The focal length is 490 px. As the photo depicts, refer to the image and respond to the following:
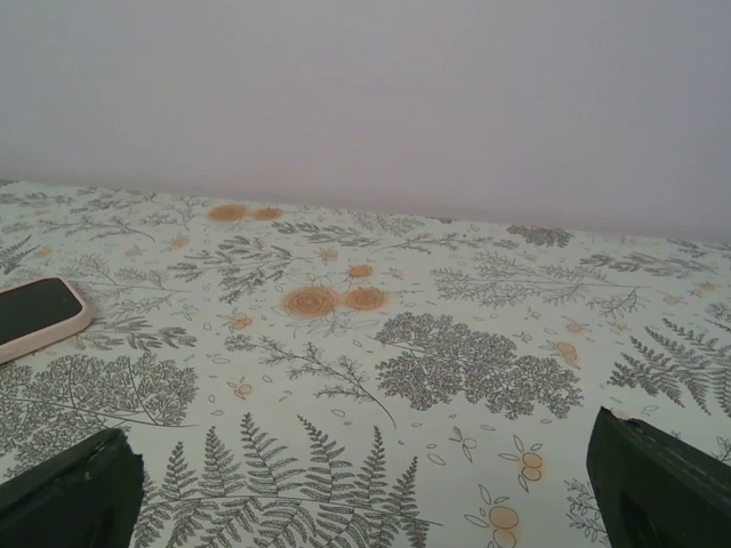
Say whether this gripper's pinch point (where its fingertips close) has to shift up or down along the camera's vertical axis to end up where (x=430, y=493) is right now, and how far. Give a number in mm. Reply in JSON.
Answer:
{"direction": "down", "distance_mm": 69}

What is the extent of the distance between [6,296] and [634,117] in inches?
19.68

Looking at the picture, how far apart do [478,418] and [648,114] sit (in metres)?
0.295

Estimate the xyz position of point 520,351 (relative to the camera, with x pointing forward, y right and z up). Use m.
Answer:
(0.314, 0.099, -0.050)

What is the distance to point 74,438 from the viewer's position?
25.6 cm

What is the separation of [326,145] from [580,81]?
227 mm

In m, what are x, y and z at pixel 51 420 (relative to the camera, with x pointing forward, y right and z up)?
(0.267, -0.173, -0.081)

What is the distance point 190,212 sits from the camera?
0.491 metres

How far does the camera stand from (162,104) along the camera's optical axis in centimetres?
48.7

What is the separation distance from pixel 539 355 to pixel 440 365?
6.5cm

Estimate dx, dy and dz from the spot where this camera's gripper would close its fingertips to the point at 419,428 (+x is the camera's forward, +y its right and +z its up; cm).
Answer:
(16.7, 2.7, -4.8)

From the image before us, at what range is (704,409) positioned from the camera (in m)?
0.271

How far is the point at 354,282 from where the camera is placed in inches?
15.05

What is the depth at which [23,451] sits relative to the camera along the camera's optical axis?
9.84 inches

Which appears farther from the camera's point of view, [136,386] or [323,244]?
[323,244]

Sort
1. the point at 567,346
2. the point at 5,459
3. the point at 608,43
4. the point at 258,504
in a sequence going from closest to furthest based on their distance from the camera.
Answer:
the point at 258,504 < the point at 5,459 < the point at 567,346 < the point at 608,43

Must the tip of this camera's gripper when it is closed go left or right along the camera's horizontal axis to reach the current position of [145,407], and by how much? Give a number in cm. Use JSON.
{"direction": "left", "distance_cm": 12.6}

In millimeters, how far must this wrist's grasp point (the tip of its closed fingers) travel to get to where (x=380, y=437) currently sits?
170

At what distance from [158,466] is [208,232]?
0.839 ft

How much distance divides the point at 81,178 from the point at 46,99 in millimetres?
89

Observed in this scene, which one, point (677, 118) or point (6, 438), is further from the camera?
point (677, 118)

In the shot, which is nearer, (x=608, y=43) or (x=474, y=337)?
(x=474, y=337)

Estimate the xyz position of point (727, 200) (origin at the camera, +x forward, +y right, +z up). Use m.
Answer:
(0.416, 0.309, 0.063)

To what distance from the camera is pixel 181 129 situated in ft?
1.634

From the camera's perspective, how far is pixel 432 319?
34.2 cm

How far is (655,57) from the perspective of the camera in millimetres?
372

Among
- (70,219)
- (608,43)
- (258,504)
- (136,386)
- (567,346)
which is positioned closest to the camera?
(258,504)
